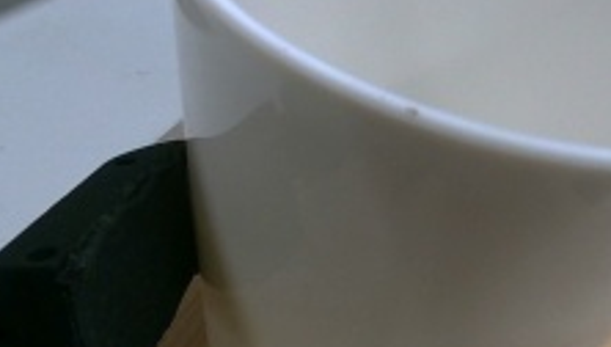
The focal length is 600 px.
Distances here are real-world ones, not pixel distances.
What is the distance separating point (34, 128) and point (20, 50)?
0.036 m

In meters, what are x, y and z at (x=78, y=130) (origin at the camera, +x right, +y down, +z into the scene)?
(-0.058, -0.011, 0.165)

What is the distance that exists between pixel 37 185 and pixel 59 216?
81 mm

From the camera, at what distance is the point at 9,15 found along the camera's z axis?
0.200 meters

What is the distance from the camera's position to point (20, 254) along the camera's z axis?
0.069 m

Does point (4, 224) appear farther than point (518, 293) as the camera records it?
Yes

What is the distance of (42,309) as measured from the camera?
6.8cm

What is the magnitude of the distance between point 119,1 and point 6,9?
0.110ft

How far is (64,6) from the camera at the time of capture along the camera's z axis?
20.7 cm

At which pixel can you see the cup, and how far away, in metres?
[463,202], 0.049 metres

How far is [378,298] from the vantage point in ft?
0.201

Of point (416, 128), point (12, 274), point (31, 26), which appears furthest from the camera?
point (31, 26)

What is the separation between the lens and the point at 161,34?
0.201 meters

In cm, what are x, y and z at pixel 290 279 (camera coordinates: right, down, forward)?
(-0.1, 1.2, 6.7)

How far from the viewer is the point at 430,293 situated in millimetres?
58

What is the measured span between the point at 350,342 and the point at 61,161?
4.41 inches

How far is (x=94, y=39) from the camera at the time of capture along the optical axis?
0.196 metres

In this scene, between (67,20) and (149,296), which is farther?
(67,20)
